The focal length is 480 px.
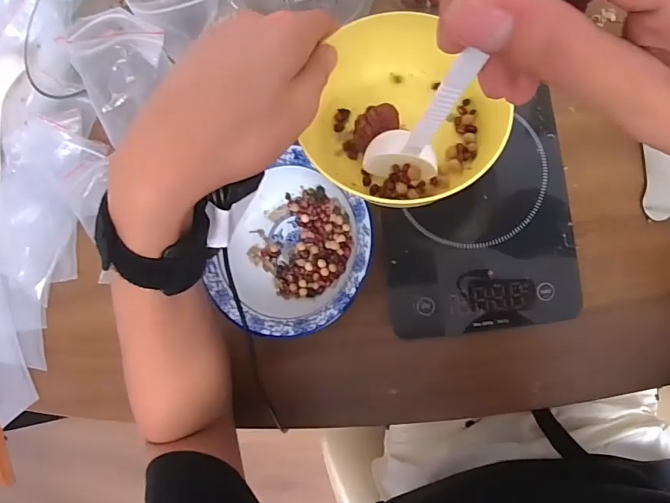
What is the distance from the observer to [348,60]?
0.288m

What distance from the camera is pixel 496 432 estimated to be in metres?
0.448

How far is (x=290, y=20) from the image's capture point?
204 millimetres

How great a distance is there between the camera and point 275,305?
382mm

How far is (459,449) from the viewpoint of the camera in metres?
0.445

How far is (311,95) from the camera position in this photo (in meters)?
0.225

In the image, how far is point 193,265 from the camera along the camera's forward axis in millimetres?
241

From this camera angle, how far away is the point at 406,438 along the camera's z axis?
0.497 metres

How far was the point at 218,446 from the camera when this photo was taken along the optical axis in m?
0.330
